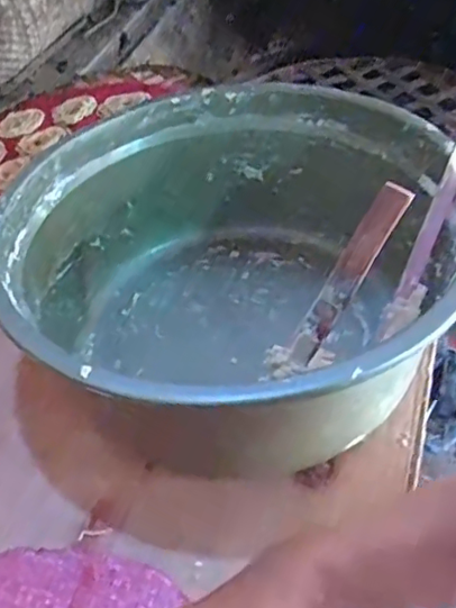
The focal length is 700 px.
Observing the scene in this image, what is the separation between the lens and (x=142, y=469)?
2.030 feet

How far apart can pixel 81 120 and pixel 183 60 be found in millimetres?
1014

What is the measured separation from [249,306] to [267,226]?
0.113 m

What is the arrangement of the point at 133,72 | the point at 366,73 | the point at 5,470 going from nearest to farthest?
the point at 5,470 → the point at 366,73 → the point at 133,72

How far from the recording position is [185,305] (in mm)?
763

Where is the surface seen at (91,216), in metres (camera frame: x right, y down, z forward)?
(-0.150, -0.096, 0.748)

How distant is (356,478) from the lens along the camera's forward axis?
0.592m

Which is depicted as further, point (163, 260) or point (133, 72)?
point (133, 72)

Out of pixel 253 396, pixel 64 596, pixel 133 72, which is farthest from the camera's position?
pixel 133 72

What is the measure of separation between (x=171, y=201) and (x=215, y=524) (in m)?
0.365

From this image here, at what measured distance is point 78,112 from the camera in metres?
1.071

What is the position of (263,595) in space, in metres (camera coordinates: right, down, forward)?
(0.018, 0.151, 0.369)

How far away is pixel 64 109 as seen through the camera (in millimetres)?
1092

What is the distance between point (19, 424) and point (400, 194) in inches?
16.00

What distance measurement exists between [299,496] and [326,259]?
0.280 metres

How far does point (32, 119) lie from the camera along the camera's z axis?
3.627 feet

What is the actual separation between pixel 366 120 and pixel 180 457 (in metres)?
0.377

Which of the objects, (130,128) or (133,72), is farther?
(133,72)

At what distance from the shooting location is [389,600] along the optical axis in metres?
0.393

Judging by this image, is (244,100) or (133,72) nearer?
(244,100)

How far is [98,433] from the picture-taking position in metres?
0.620

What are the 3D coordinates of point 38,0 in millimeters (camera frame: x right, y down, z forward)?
(-414, -663, 1473)

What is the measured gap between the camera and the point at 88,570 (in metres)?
0.547
